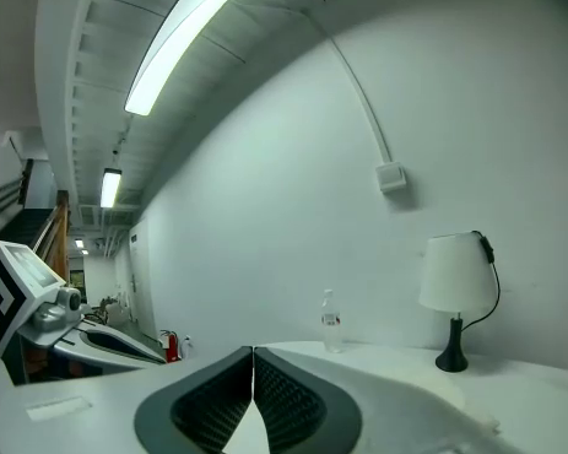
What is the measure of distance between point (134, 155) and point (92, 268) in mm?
3702

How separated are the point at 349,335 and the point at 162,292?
2.17 meters

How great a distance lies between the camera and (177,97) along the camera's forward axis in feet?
4.47

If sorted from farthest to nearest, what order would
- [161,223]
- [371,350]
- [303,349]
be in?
[161,223] → [303,349] → [371,350]

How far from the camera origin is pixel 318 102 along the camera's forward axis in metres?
0.82

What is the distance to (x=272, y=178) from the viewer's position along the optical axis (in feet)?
3.12

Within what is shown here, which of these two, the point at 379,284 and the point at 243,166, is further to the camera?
the point at 243,166

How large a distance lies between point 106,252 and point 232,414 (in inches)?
222.49

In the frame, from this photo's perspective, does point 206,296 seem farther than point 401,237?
Yes

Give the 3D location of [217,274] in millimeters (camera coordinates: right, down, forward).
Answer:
(-453, 320, 1187)

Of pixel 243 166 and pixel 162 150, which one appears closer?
pixel 243 166

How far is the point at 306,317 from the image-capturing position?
0.77 meters

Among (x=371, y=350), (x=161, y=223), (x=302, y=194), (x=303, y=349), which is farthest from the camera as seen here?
(x=161, y=223)

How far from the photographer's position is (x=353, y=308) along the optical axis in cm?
65.7

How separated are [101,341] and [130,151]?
8.467 feet

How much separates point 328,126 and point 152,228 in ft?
8.11

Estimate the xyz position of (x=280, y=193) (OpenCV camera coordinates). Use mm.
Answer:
(-17, -166, 918)

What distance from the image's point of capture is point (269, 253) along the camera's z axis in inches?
36.63

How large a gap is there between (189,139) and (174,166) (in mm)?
387

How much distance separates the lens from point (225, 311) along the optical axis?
3.661ft

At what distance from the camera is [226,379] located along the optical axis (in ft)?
0.21

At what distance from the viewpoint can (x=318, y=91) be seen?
2.706ft

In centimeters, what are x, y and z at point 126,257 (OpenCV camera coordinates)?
(-346.4, 56.2, 321.0)
